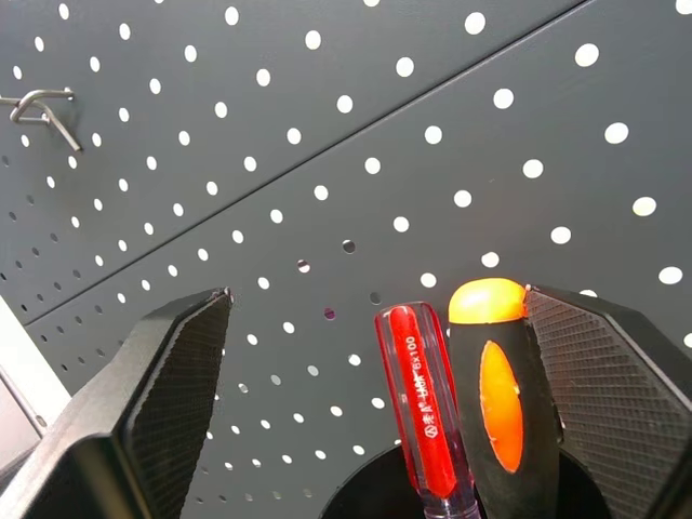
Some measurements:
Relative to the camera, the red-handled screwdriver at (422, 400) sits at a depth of 0.136 m.
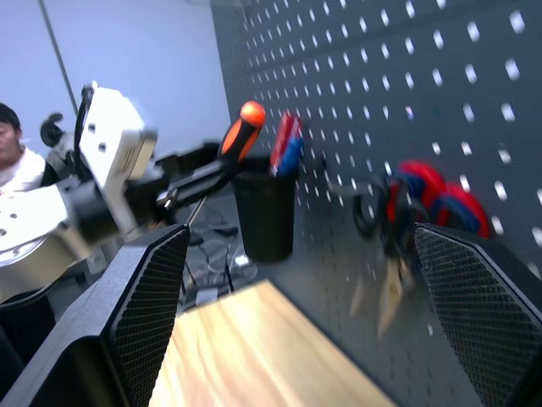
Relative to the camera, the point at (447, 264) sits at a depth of 0.088 m.
